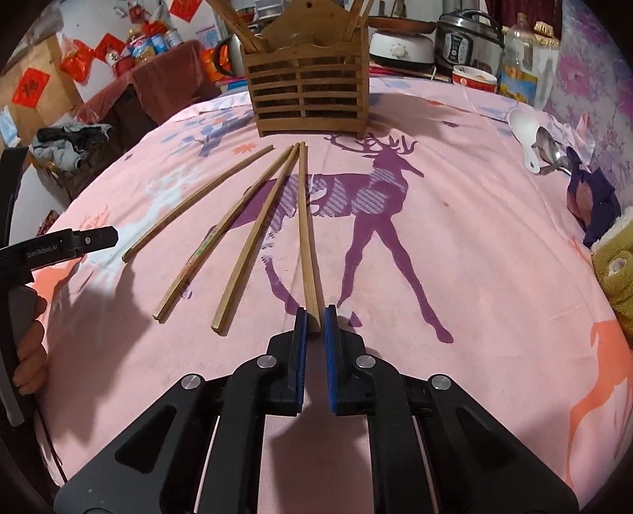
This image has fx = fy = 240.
The spot at pixel x=279, y=293 sits 5.5in from the camera.
As far as I can tell, the spot at pixel x=243, y=293 is 5.6in from the camera.
As far as I can tell, the spot at pixel x=470, y=193 is 6.8in from the camera.
The segment joining the spot at pixel x=514, y=239 and the spot at pixel x=215, y=338 has a length of 8.4in.
Looking through the camera, the spot at pixel x=400, y=254 is about 5.8in away.
Along the camera's viewing axis, the spot at pixel x=180, y=181 is 9.5in out.
The vector from the spot at pixel x=180, y=181 to the spot at pixel x=279, y=293 has a length of 7.9in.
As far as I can tell, the spot at pixel x=215, y=338 is 4.9in from the camera.
